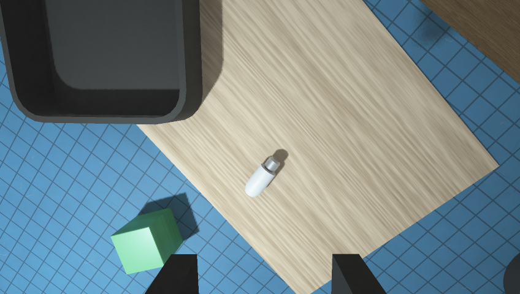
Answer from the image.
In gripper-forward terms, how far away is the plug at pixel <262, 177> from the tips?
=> Estimated 15.1cm.
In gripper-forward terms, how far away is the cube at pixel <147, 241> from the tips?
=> Estimated 14.1cm.
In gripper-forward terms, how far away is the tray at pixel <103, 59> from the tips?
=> Estimated 17.7cm.
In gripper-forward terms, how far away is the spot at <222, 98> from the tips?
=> Estimated 17.0cm.
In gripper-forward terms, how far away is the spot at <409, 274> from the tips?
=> Estimated 16.4cm.
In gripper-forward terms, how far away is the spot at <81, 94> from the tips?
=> Estimated 18.2cm.
